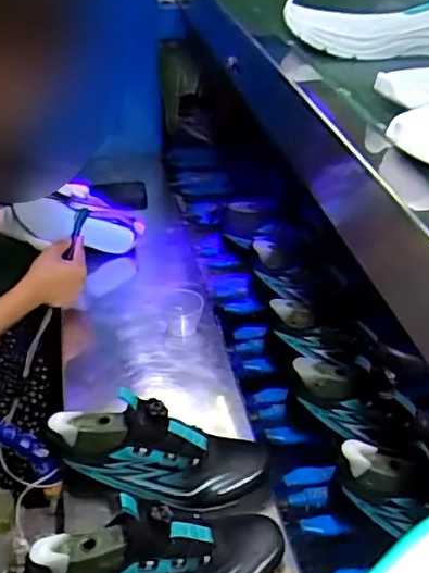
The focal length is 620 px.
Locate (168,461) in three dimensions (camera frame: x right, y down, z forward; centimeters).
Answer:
(-4.8, 18.5, 63.7)

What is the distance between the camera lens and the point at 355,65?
67.3cm

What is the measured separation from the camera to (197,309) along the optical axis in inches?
35.01

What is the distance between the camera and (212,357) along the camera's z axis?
2.765ft

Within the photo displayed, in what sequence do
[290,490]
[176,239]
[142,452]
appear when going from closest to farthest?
[142,452], [290,490], [176,239]

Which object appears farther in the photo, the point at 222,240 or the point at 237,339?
the point at 222,240

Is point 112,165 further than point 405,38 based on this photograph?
Yes

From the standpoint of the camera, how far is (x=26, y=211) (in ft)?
3.261

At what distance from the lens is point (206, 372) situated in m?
0.827

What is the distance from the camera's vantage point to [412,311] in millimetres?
984

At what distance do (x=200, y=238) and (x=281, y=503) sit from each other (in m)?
0.553

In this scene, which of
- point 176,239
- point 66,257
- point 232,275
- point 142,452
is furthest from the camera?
point 176,239

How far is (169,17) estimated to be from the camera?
1055 mm

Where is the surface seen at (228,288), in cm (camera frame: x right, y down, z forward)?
(2.3, 0.5, 101.8)

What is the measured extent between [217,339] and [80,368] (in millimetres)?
200

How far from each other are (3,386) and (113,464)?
392 mm

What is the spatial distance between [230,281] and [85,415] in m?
0.445

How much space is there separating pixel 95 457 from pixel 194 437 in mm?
110

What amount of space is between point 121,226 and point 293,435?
0.443m

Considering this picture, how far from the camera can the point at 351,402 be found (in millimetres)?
718

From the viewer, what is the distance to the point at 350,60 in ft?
2.215

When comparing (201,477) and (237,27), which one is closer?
(201,477)

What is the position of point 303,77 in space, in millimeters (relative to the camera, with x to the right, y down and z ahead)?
(93, -217, 674)
